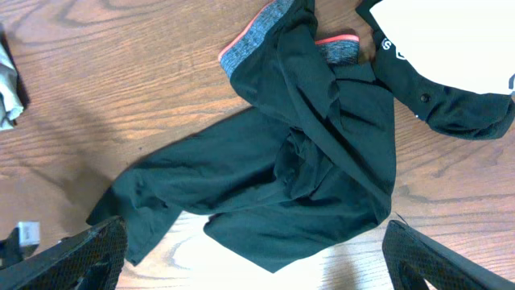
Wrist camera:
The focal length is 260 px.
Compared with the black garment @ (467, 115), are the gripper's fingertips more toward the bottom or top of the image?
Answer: Bottom.
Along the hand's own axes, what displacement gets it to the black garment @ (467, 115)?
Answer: 0.27 m to the right; 0.03 m down; 0.24 m forward.
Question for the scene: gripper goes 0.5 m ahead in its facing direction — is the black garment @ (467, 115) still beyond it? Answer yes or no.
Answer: No.
